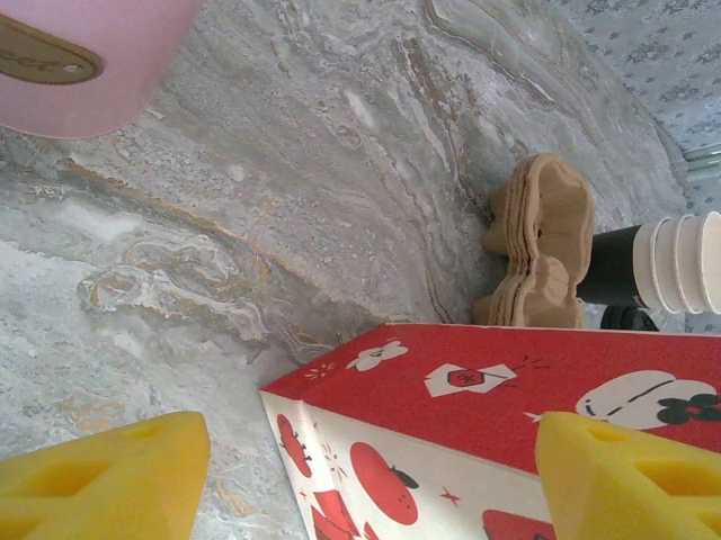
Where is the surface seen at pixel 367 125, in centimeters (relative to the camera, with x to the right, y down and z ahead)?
(0.1, -11.1, 33.6)

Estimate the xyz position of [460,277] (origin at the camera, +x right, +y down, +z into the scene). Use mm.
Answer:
(82, 6, 388)

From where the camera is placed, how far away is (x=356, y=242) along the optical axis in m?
0.322

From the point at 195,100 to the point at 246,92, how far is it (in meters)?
0.034

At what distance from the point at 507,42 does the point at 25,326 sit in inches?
18.80

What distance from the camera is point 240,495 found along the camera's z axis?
0.259 meters

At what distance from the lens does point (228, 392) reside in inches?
10.20

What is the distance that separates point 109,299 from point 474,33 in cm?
39.5

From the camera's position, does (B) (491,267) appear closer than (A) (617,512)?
No

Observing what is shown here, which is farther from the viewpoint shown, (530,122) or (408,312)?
(530,122)

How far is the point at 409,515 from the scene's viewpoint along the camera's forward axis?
189 mm

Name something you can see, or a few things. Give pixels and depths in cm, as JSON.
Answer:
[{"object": "pink holder", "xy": [79, 44], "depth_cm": 13.8}]

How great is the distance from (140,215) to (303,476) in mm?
175

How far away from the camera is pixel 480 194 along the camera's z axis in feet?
1.351

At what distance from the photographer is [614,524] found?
0.065 m

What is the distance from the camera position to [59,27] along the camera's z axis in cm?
12.8

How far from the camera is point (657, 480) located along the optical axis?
70 mm

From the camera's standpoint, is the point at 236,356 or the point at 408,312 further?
the point at 408,312
